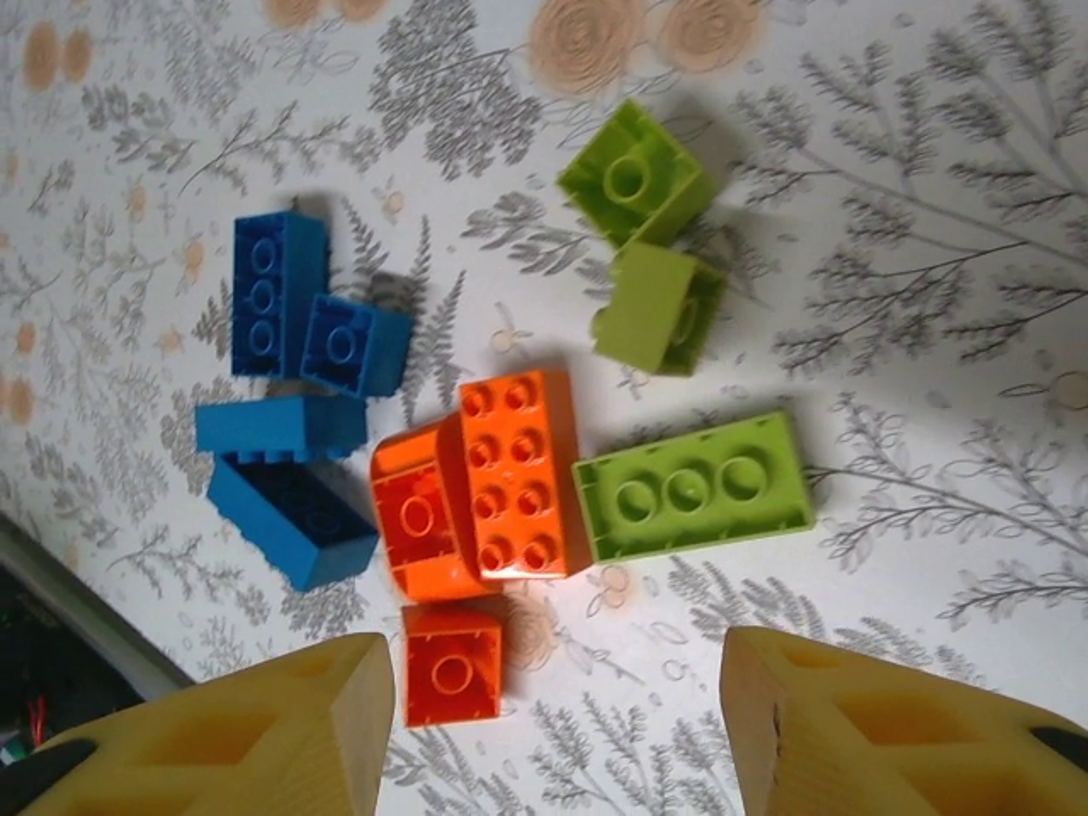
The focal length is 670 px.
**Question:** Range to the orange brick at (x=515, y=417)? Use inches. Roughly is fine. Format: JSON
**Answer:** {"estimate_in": 8}

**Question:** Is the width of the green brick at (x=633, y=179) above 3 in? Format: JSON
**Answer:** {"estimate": false}

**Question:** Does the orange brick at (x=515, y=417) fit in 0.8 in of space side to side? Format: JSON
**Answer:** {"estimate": false}

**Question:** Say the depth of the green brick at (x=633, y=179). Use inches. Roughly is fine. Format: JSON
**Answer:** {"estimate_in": 7}

